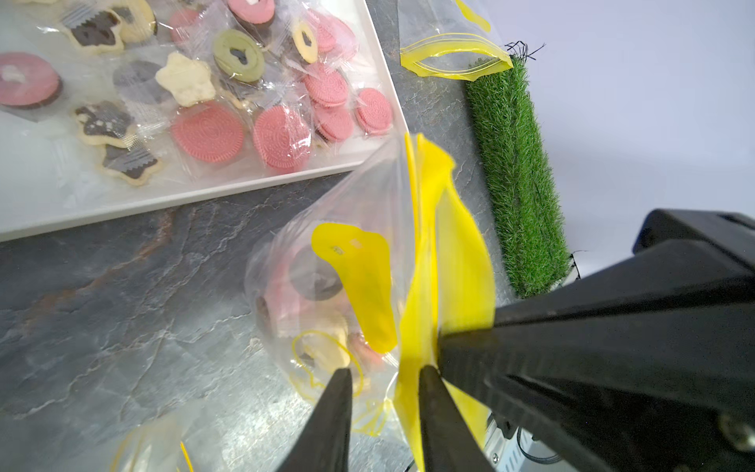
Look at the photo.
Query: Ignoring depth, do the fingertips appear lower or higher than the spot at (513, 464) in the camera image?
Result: higher
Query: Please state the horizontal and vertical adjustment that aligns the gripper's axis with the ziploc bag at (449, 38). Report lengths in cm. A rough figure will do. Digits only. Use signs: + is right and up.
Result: (9, 14)
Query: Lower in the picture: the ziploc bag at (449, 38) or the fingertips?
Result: the fingertips
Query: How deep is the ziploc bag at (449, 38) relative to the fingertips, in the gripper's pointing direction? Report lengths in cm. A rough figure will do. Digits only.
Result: 34
